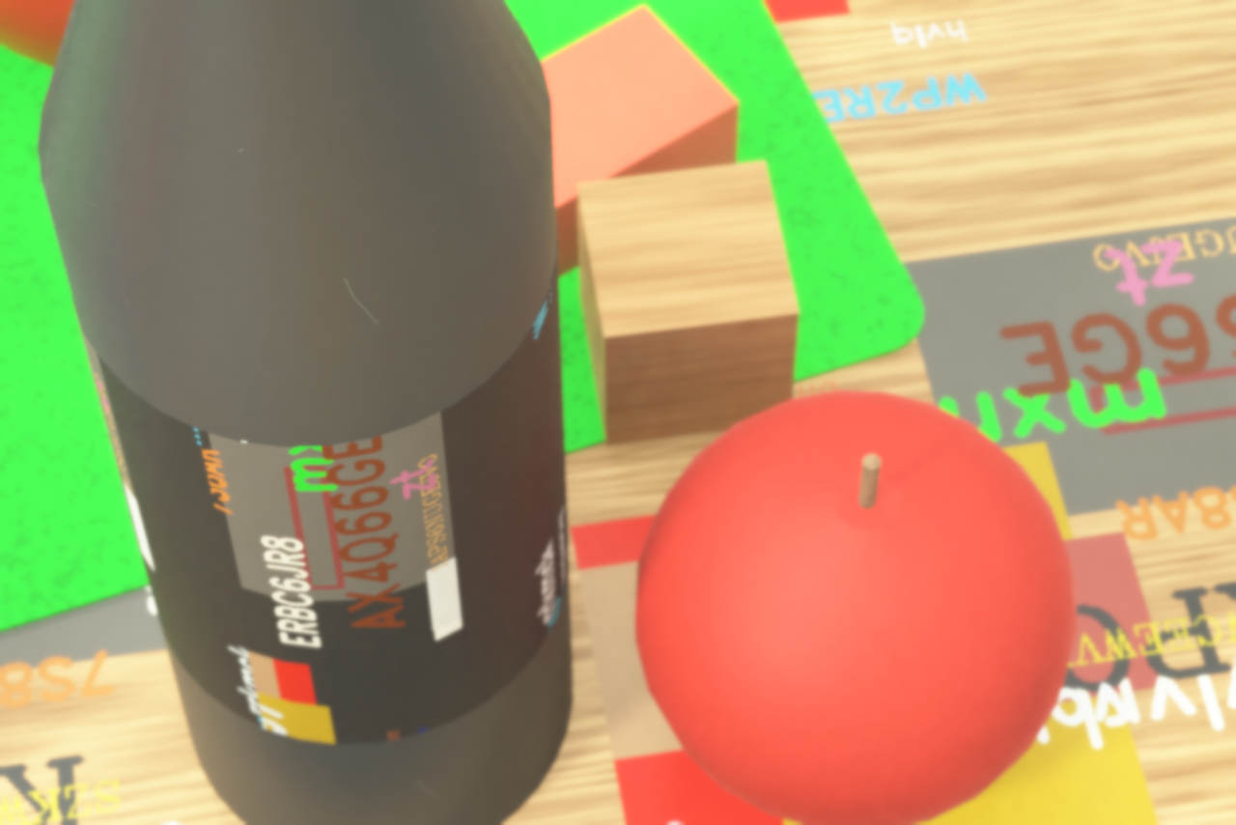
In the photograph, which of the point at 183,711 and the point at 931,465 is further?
the point at 183,711

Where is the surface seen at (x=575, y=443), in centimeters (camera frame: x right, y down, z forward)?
(-0.7, 0.5, 48.5)

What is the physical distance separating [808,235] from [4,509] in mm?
143

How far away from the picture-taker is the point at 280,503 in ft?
1.180

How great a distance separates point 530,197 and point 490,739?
111 mm

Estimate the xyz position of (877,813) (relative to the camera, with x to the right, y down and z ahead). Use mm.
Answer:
(37, 57, 418)

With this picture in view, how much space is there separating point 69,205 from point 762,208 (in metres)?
0.163

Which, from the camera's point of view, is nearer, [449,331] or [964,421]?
[449,331]

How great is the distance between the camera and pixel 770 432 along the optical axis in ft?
1.386

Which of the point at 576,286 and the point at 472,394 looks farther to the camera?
the point at 576,286

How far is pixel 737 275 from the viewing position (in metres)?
0.466

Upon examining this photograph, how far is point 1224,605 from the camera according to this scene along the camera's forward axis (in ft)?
1.538

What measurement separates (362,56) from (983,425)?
0.655ft

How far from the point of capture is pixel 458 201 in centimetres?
32.9

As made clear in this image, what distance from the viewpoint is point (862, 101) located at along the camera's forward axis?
52.6 centimetres

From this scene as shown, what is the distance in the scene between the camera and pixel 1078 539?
476 millimetres

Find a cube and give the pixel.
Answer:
(686,300)

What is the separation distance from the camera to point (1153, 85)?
0.528 m
